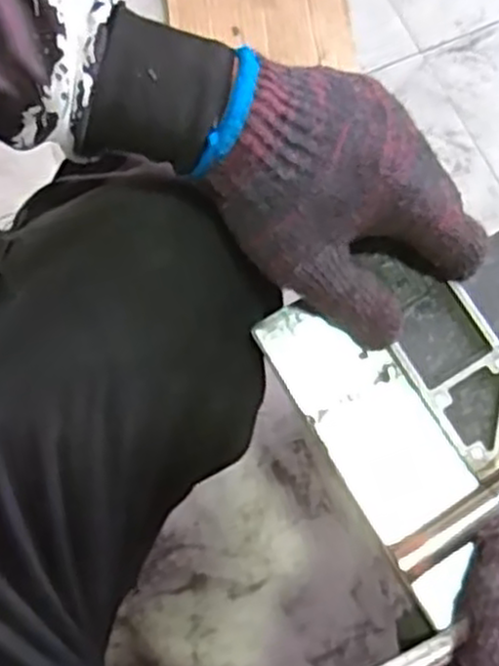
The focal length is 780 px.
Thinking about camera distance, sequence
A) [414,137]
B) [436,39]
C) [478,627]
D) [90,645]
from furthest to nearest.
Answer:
[436,39], [90,645], [414,137], [478,627]

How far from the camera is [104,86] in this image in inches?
12.42

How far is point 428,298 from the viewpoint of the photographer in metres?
0.38

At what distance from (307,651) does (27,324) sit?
47.6cm

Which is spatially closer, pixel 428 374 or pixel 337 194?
pixel 337 194

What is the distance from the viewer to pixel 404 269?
380 millimetres

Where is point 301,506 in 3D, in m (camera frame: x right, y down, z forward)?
(0.050, 0.163, 0.763)

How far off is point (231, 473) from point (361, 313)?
1.455 ft

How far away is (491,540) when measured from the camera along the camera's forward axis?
33.7 centimetres

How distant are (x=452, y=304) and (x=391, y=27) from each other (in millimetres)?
608

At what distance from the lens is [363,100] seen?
35.2 centimetres

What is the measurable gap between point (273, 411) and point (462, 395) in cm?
43.3

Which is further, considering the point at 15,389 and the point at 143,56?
the point at 15,389

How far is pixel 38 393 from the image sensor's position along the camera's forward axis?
37.8cm

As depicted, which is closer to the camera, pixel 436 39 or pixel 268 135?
pixel 268 135

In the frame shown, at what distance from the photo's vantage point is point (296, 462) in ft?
2.54

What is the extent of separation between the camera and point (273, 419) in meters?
0.78

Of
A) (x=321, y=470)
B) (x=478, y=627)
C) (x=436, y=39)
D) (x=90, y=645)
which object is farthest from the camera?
(x=436, y=39)

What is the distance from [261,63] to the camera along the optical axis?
0.34 m

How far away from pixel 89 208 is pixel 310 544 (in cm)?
46.1

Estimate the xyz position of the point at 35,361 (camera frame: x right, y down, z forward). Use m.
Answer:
(-0.099, 0.013, 0.378)

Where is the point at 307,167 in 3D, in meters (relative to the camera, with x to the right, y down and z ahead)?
(0.025, -0.071, 0.331)

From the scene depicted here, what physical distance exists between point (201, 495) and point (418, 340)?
441 millimetres
